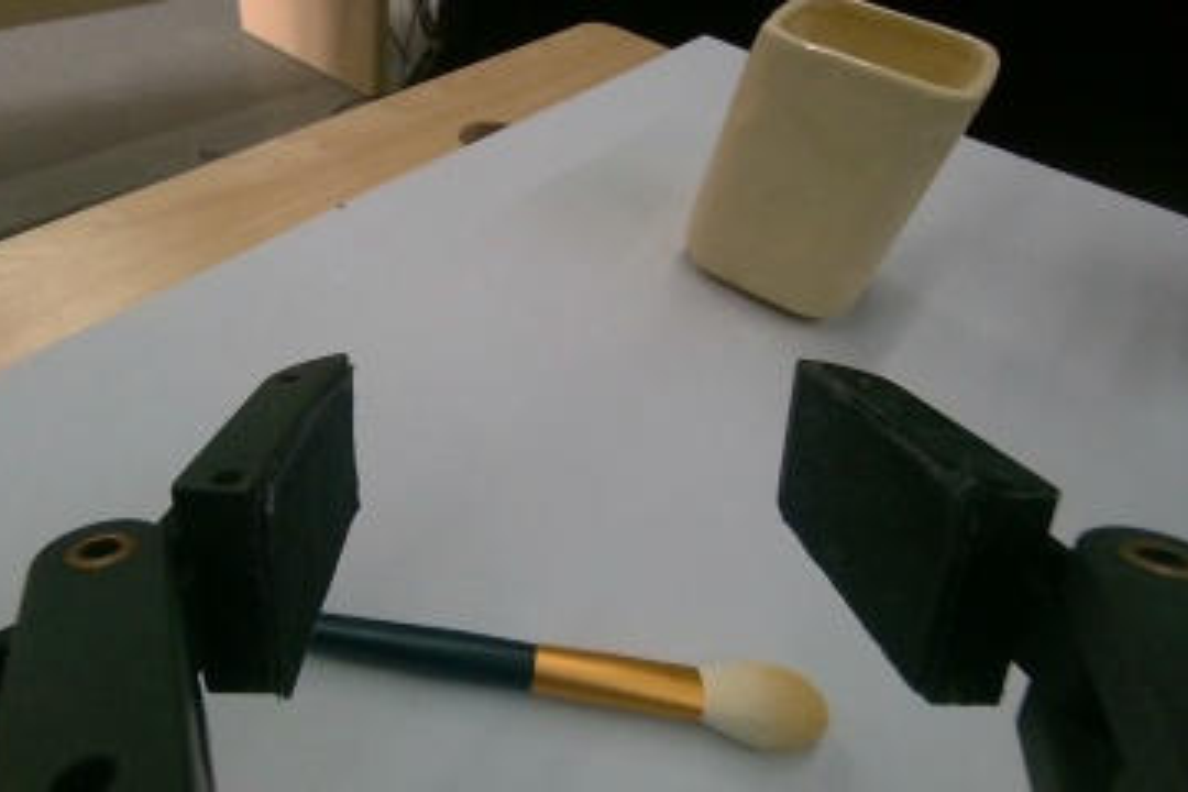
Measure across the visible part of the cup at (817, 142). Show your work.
Real size ~ 8.0 cm
Edge pixels: (733, 100), (919, 193)
Size in the image = sqrt((919 - 733)**2 + (193 - 100)**2) = 208 px
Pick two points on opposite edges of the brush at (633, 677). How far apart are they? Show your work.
Real size ~ 13.0 cm
Edge pixels: (358, 617), (825, 720)
Size in the image = sqrt((825 - 358)**2 + (720 - 617)**2) = 478 px
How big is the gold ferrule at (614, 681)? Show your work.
Real size ~ 4.4 cm
Edge pixels: (537, 669), (700, 696)
Size in the image = sqrt((700 - 537)**2 + (696 - 669)**2) = 165 px
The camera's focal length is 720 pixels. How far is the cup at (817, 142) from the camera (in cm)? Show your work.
Depth = focal length * real size / size in the image = 720 * 8.0 / 208 = 27.7 cm
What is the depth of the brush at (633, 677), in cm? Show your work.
Depth = focal length * real size / size in the image = 720 * 13.0 / 478 = 19.6 cm
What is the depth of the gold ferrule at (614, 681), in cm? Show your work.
Depth = focal length * real size / size in the image = 720 * 4.4 / 165 = 19.2 cm
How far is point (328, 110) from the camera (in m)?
1.813
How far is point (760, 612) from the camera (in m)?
0.225
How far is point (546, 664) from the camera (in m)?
0.193
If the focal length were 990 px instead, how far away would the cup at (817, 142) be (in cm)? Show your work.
Depth = focal length * real size / size in the image = 990 * 8.0 / 208 = 38.1 cm
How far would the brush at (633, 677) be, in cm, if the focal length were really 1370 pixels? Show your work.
Depth = focal length * real size / size in the image = 1370 * 13.0 / 478 = 37.3 cm
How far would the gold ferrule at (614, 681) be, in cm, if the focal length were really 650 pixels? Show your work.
Depth = focal length * real size / size in the image = 650 * 4.4 / 165 = 17.3 cm
